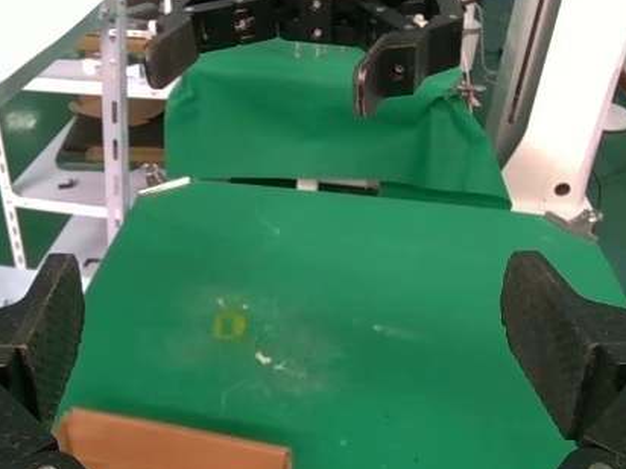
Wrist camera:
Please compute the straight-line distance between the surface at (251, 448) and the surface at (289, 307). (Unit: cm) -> Approximately 23.3 cm
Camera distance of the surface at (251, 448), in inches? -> Approximately 19.3 in
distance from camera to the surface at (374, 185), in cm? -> Approximately 148.5 cm
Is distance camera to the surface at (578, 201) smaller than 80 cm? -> No
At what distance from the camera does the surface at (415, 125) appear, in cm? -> Approximately 137.1 cm
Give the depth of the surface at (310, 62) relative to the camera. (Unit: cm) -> Approximately 137.5 cm
